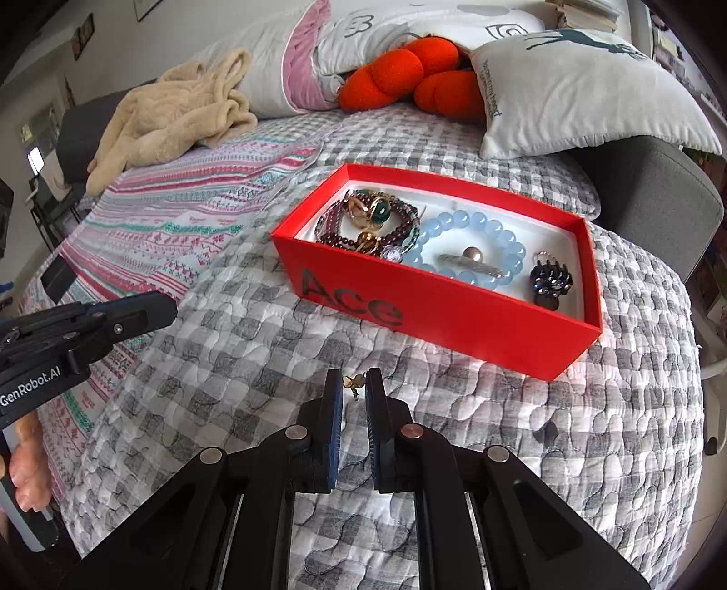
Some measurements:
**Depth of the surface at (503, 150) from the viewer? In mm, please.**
310 mm

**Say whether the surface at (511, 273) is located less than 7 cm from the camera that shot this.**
nope

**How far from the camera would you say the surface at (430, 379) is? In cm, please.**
14.7 cm

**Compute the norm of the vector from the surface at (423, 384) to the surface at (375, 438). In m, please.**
0.079 m

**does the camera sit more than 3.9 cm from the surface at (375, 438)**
yep

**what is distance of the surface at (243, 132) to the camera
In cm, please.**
64.4 cm

